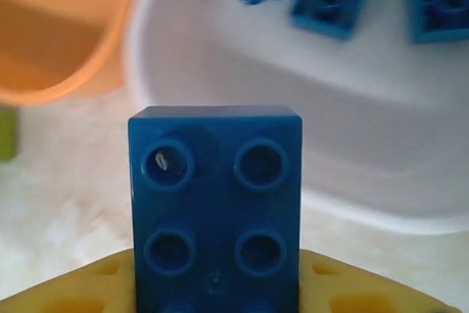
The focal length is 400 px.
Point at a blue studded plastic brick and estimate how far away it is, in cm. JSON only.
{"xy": [215, 171], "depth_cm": 7.4}
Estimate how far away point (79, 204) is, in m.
0.240
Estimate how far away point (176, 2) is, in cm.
18.0
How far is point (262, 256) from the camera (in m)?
0.076
